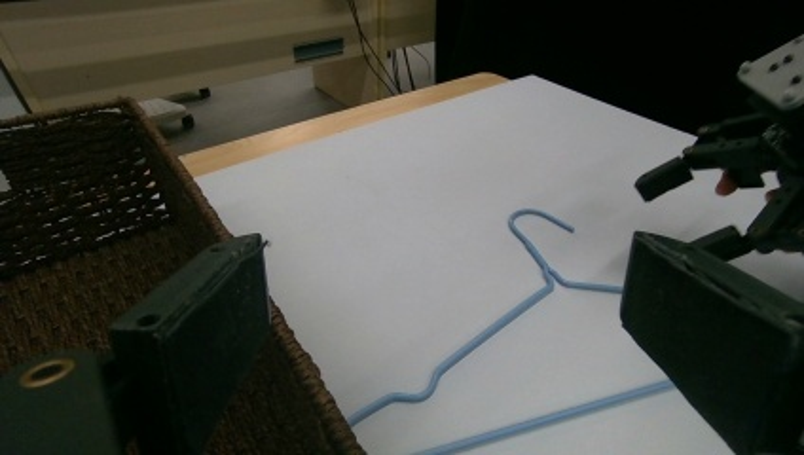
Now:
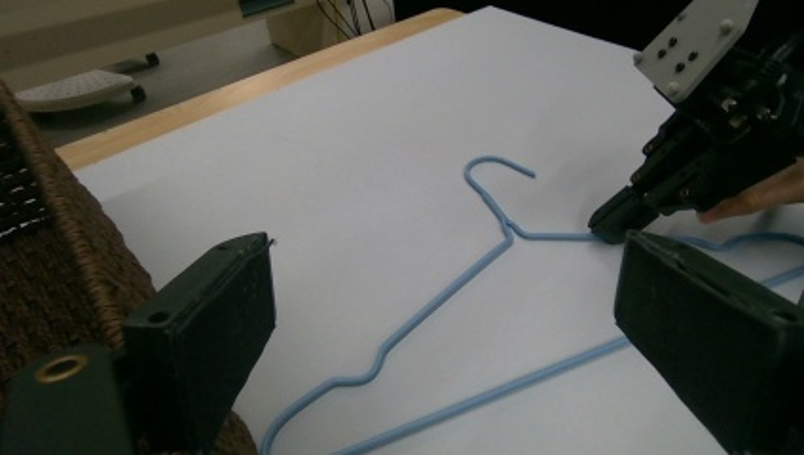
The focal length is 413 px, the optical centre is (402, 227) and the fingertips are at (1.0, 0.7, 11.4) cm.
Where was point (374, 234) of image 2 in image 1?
[426, 269]
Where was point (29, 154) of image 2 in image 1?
[167, 158]
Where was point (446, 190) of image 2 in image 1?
[491, 237]
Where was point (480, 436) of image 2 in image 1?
out of view
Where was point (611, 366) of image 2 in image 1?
[649, 408]
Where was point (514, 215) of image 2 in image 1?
[555, 264]
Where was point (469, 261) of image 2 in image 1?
[513, 301]
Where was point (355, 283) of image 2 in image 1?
[410, 311]
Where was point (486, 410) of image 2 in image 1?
[531, 436]
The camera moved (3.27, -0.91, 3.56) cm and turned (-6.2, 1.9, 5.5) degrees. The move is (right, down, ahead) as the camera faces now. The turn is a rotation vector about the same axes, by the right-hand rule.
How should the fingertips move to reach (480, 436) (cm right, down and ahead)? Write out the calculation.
Match in image 1: out of view, so can't triangulate
Depth by eye ≈ 21.4 cm
Right of the camera = (x - centre x) · depth / focal length = (480 - 402) · 21.4 / 413 = 4.0 cm
Down from the camera = (y - centre y) · depth / focal length = (436 - 227) · 21.4 / 413 = 10.8 cm
Offset = (right, down, depth) - fingertips = (4.0, 10.8, 21.4) - (1.0, 0.7, 11.4) = (3.0, 10.1, 10.0) cm
Between the fingers? no
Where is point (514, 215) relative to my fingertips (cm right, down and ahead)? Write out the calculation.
Match in image 1: (555, 264)
Lens distortion: small
Corrected for the turn = (555, 264) rotated by (6.2, -1.9, -5.5) degrees = (540, 205)
Disparity in x = 540 - 514 = 26 px
Pixels from centre = 540 - 402 = 138 px
Depth = (focal length · move right - pixels from centre · move ahead) / disparity = (413 · 3.27 - 138 · 3.56) / 26 = (1350.51 - 491.28) / 26 = 859.23 / 26 = 33.0 cm
Right of the camera = (x - centre x) · depth / focal length = (514 - 402) · 33.0 / 413 = 8.9 cm
Down from the camera = (y - centre y) · depth / focal length = (215 - 227) · 33.0 / 413 = -1.0 cm
Offset = (right, down, depth) - fingertips = (8.9, -1.0, 33.0) - (1.0, 0.7, 11.4) = (7.9, -1.7, 21.6) cm
Between the fingers? no
